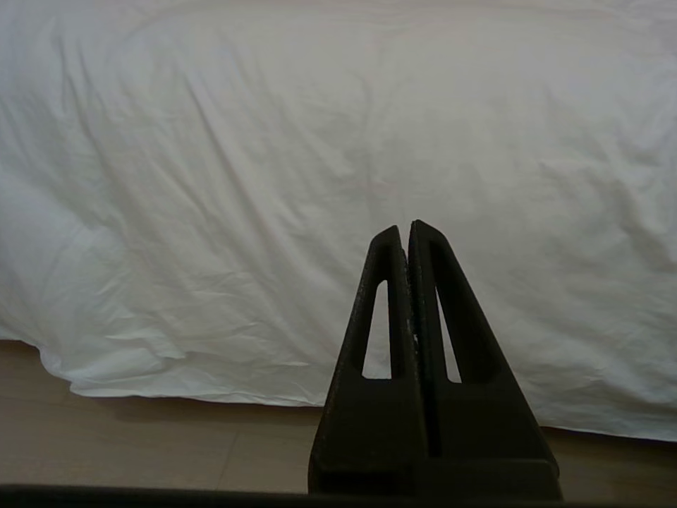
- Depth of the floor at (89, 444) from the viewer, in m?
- About 0.781 meters.
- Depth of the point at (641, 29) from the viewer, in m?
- About 0.522 meters.
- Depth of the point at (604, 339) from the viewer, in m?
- About 0.481 meters.
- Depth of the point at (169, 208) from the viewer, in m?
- About 0.512 meters.
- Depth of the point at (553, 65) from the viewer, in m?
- About 0.453 meters.
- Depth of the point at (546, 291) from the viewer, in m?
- About 0.471 meters.
